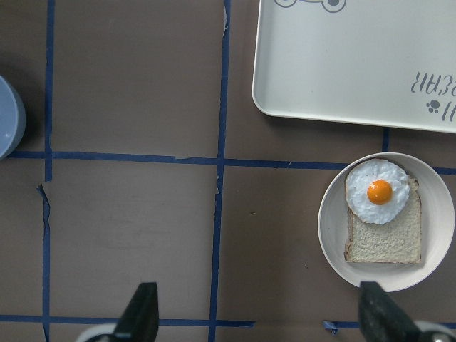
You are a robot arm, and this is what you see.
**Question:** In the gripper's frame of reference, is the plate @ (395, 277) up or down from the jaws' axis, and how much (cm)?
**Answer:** Down: 13 centimeters.

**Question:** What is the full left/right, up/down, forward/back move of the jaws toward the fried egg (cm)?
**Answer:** Right: 19 centimeters, then up: 0 centimeters, then forward: 29 centimeters.

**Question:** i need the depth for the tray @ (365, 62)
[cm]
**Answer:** Approx. 47 centimeters.

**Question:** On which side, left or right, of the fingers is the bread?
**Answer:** Right.

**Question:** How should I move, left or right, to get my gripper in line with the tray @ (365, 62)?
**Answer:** Right.

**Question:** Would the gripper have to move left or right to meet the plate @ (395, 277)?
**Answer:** Right.

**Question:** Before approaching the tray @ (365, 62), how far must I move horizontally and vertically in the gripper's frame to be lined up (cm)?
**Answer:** Right: 18 centimeters, then up: 18 centimeters.

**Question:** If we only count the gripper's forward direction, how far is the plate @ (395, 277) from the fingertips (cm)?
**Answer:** Approx. 31 centimeters.

